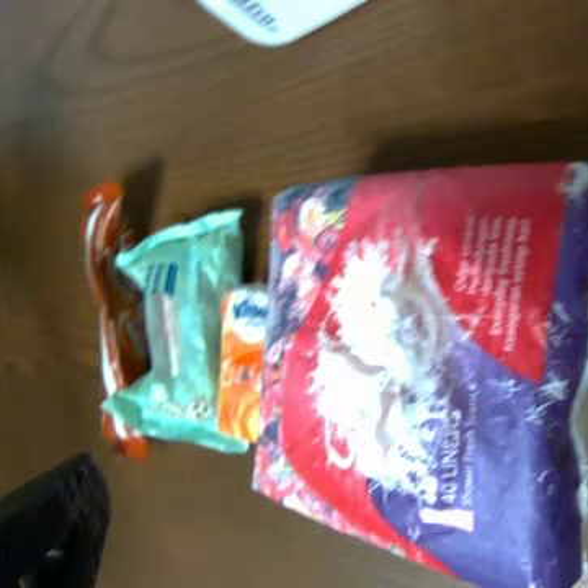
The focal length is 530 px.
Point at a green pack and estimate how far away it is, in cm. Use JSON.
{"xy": [185, 262], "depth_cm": 27.2}
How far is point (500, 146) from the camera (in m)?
0.212
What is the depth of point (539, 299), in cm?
14.8
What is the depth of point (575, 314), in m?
0.150
